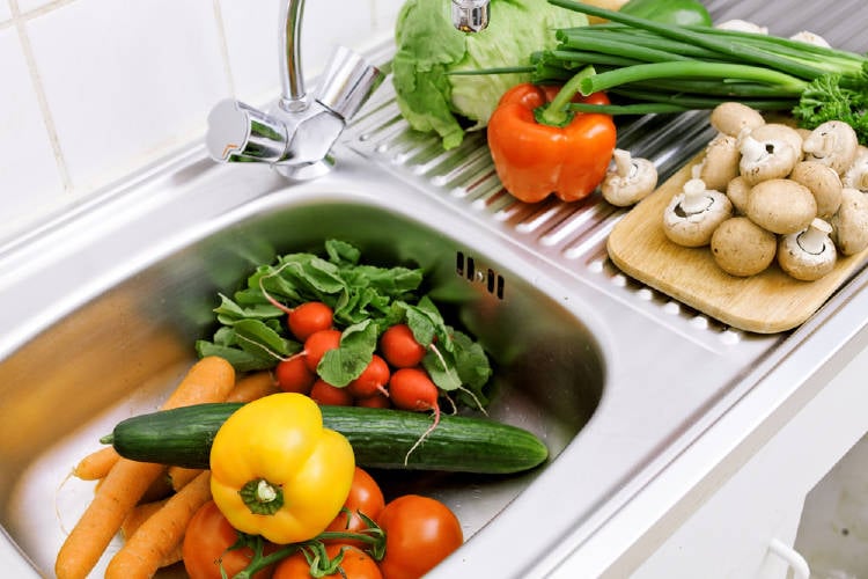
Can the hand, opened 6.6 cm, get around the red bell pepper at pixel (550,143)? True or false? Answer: False
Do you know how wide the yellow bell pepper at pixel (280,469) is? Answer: About 8.7 cm
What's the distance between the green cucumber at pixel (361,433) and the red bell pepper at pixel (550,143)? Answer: About 25.0 cm
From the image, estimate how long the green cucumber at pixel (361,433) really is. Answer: About 29.0 cm
